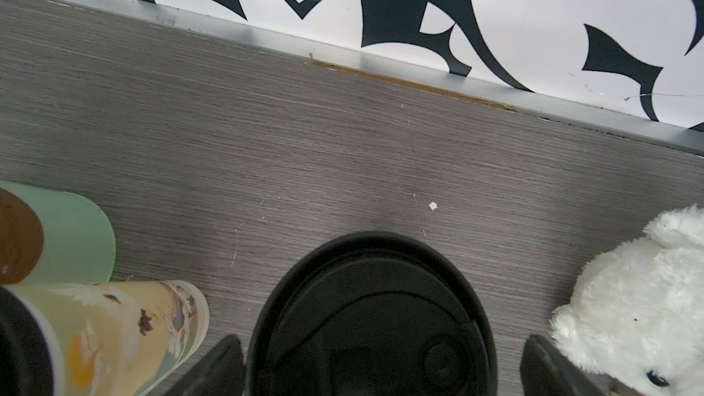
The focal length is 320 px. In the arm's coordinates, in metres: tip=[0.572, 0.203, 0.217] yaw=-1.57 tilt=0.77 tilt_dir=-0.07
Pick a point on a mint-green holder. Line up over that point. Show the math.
Mint-green holder: pixel (80, 248)
Spot straight below the gripper: (390, 349)
Error right in the image ≈ -0.213 m
Error up in the image ≈ 0.033 m
Image right, in the arm's axes = (cos(yaw), sin(yaw)) = (cos(-1.57), sin(-1.57)) = (0.001, -1.000)
Image up, in the arm's axes = (-sin(yaw), cos(yaw)) = (1.000, 0.001)
Move = error right · image right + error up · image up = -0.213 · (0.001, -1.000) + 0.033 · (1.000, 0.001) = (0.033, 0.213) m
Target = tip + move = (0.572, 0.203) + (0.033, 0.213) = (0.605, 0.416) m
Length of the move = √(0.033² + 0.213²) = 0.216 m
Already lined up (within 0.02 m)? 0.216 ≥ 0.02, so no
